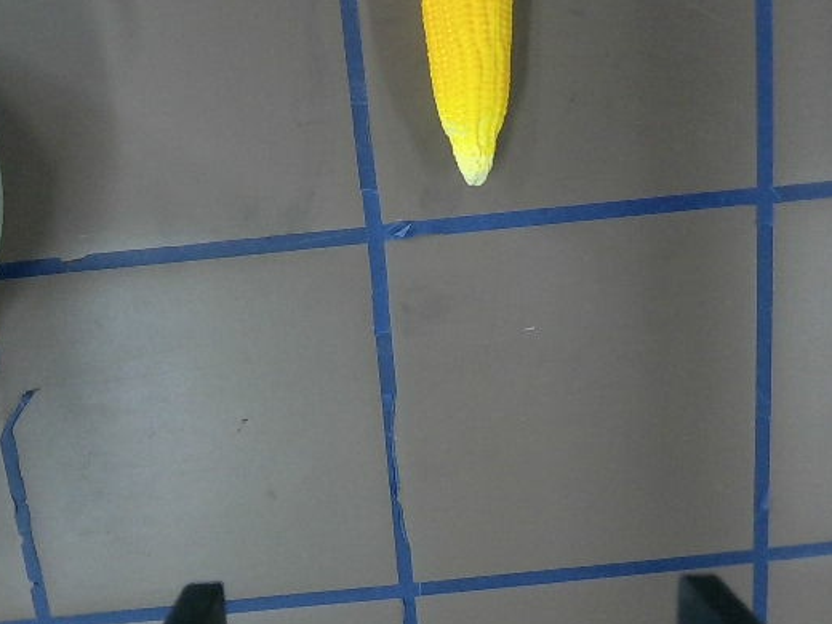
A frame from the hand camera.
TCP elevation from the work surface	11.9 in
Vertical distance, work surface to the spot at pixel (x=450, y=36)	1.6 in
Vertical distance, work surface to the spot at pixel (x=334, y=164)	0.0 in
